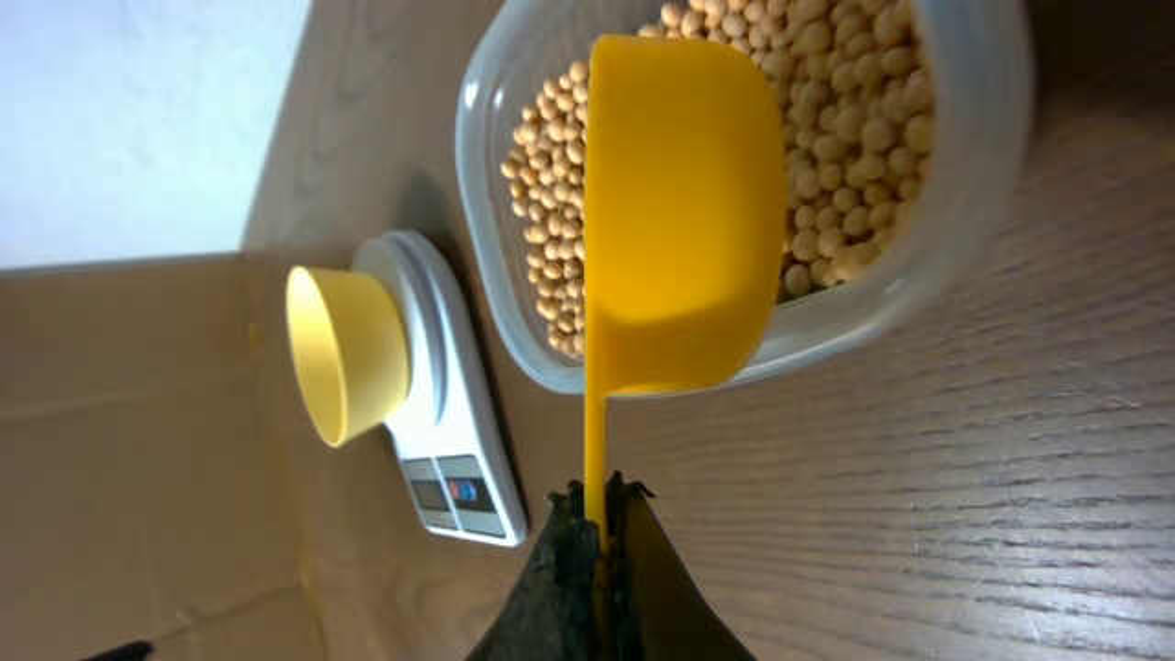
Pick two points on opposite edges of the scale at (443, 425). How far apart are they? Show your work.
True size ≈ 21.5 cm
Edge pixels: (388, 233), (474, 541)
Apparent size = √((474 - 388)² + (541 - 233)²) = 320 px
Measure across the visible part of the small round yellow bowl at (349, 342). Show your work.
True size ≈ 10.0 cm
Edge pixels: (335, 270), (364, 429)
Apparent size = √((364 - 335)² + (429 - 270)²) = 162 px
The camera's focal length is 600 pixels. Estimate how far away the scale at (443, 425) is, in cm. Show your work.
Distance from the camera = focal length × true size / apparent size = 600 × 21.5 / 320 = 40.3 cm
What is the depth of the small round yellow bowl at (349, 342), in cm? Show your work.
Distance from the camera = focal length × true size / apparent size = 600 × 10.0 / 162 = 37.0 cm
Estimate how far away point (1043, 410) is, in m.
0.15
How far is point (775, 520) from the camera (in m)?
0.22
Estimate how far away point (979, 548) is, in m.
0.17
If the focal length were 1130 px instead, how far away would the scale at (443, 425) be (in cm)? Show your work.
Distance from the camera = focal length × true size / apparent size = 1130 × 21.5 / 320 = 75.9 cm
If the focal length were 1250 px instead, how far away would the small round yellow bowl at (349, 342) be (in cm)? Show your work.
Distance from the camera = focal length × true size / apparent size = 1250 × 10.0 / 162 = 77.2 cm
